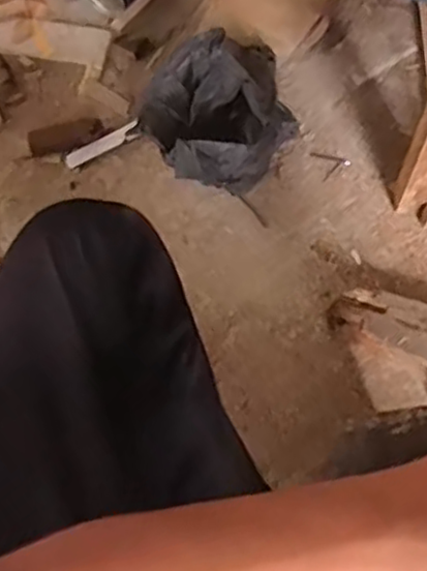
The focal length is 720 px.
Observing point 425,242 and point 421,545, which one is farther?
point 425,242

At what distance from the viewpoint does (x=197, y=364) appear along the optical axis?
55.0 cm

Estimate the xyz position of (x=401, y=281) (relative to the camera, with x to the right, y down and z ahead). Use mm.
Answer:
(209, -6, 803)

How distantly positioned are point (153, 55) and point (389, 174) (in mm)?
335

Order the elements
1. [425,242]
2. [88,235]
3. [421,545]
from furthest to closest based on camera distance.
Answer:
[425,242] > [88,235] > [421,545]

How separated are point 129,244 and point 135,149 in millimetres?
371

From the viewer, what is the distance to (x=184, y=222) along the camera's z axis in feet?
2.719

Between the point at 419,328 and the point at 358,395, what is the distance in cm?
9.3

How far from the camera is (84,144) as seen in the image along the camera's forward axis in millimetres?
859

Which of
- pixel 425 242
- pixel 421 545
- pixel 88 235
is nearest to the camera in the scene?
pixel 421 545

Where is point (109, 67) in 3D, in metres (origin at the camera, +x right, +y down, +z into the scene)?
(-0.133, -0.277, 0.892)

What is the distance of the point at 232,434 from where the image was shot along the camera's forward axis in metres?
0.564

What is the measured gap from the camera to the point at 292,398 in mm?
769

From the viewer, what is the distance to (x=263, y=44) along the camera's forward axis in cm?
86.9

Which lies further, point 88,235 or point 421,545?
point 88,235

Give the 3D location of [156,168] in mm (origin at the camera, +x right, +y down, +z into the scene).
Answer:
(-68, -142, 858)

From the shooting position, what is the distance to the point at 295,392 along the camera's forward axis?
768 millimetres

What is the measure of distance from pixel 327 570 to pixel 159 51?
27.40 inches

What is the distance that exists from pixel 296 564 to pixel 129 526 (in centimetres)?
8.5

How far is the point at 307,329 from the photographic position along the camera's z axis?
0.782 metres

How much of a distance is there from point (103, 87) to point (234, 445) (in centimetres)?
51.0

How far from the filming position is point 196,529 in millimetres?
381

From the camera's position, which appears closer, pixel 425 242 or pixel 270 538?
pixel 270 538
